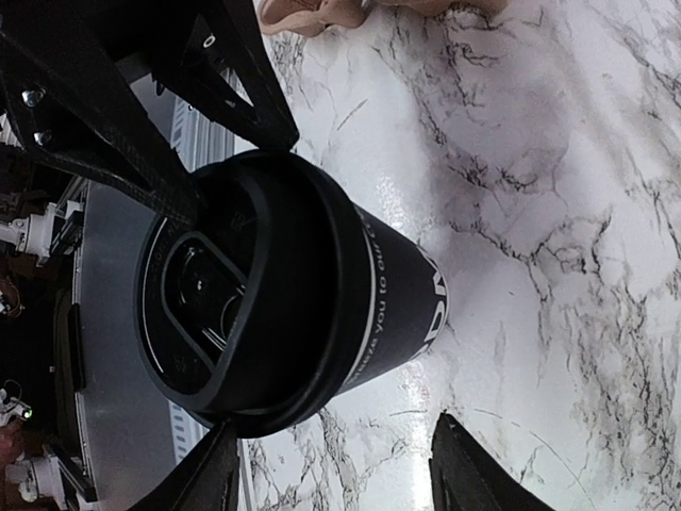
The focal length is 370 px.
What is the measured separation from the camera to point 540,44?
0.159m

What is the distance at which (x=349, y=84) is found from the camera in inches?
9.33

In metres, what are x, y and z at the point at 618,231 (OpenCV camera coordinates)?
(0.129, -0.010, 0.130)

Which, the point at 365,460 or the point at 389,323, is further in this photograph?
the point at 365,460

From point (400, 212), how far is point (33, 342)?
0.967 metres

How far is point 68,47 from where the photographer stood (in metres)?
0.062

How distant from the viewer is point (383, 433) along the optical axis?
0.610ft

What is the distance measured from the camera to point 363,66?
0.232 metres

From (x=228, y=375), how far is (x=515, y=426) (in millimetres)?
140

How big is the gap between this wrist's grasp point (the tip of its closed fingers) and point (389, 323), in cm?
3.7

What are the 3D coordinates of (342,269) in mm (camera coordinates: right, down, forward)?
(2, 4, 85)

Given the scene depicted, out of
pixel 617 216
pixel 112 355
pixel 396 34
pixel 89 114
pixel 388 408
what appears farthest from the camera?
pixel 112 355

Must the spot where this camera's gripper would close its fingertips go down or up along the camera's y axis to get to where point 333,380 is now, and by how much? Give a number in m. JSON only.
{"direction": "up", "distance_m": 0.021}

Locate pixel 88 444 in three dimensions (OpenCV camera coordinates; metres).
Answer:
(-0.445, 0.350, 0.507)

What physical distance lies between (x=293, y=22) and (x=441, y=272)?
195mm

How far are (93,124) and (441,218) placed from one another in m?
0.162

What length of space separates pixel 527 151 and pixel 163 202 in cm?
16.3

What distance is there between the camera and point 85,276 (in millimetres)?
559

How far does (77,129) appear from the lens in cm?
9.9

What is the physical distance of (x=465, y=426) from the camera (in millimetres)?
160

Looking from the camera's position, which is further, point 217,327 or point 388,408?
point 388,408

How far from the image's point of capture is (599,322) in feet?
0.429

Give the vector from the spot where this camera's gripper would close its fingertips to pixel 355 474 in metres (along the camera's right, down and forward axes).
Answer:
(0.013, 0.079, 0.098)

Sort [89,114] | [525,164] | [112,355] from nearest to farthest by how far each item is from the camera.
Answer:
[89,114]
[525,164]
[112,355]

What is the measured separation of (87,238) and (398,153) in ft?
2.010

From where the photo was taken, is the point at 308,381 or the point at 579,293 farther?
the point at 579,293

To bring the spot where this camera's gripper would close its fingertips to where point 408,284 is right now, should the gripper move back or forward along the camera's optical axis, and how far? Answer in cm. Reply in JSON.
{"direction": "forward", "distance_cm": 2.7}
